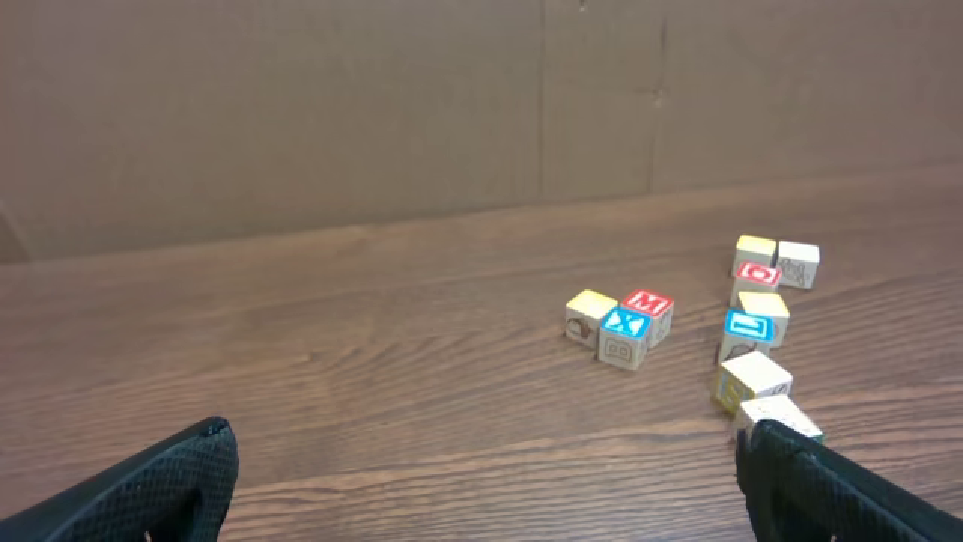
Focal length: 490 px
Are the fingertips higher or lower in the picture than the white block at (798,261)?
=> lower
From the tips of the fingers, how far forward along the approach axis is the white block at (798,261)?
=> 31.4 cm
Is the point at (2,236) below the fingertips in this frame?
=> no
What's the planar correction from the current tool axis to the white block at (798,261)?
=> right 27.4 cm; down 10.6 cm
